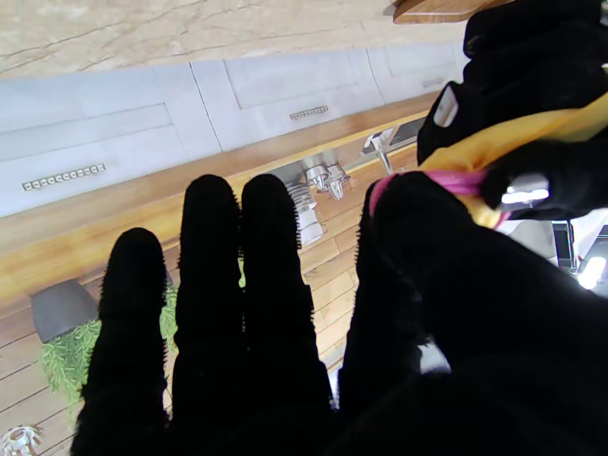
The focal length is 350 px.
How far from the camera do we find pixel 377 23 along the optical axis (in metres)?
0.501

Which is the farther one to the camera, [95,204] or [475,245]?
[95,204]

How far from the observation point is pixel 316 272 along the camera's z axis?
50.8 cm

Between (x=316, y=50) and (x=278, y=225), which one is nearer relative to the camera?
(x=278, y=225)

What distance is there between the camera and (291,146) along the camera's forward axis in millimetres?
516

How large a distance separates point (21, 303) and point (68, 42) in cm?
24.6

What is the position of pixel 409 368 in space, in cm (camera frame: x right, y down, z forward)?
(3.2, 4.4, 11.1)

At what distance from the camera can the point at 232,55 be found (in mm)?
428

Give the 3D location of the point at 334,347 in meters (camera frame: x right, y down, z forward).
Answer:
(0.042, 0.170, 0.500)

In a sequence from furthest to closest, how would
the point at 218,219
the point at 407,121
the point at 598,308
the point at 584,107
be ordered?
the point at 407,121 → the point at 584,107 → the point at 218,219 → the point at 598,308

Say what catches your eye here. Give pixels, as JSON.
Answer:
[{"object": "yellow cloth", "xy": [534, 130]}, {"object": "pink band", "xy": [455, 180]}]

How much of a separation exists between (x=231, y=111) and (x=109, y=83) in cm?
15.2

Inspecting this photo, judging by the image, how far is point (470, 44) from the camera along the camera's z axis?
16.6cm

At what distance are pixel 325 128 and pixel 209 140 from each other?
20.2 centimetres

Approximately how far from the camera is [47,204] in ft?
1.075

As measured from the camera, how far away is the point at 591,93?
13.2 centimetres

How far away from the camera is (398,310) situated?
0.380ft

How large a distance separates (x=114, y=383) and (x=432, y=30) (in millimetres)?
746
